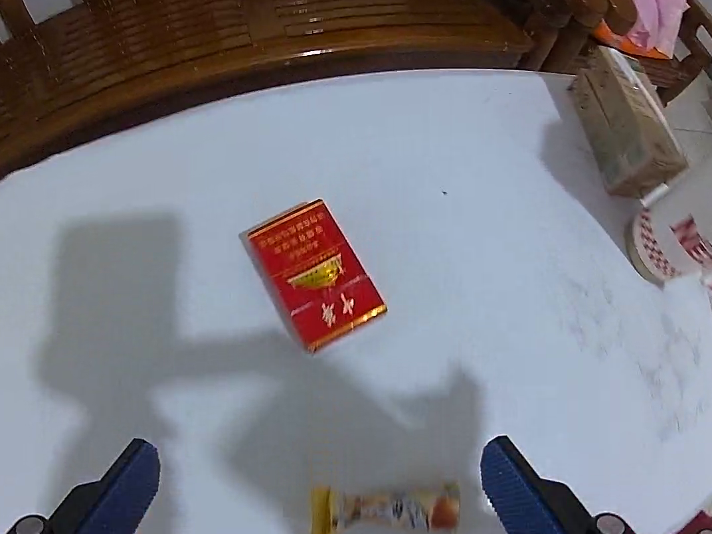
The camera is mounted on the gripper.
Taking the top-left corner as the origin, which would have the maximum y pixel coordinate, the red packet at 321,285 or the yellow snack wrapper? the yellow snack wrapper
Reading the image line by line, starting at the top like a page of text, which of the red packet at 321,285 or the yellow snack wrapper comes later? the yellow snack wrapper
